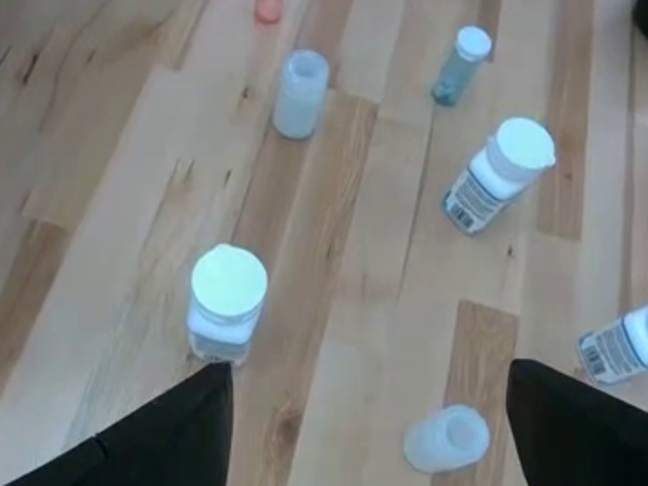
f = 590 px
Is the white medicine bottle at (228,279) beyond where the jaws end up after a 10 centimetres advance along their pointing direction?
yes
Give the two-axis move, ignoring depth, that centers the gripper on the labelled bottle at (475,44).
10.5 centimetres right, then 7.6 centimetres up
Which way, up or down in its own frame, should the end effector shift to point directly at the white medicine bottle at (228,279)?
down
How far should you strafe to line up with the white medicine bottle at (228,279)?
5.6 centimetres left
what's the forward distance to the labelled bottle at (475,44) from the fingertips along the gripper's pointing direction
36.8 centimetres
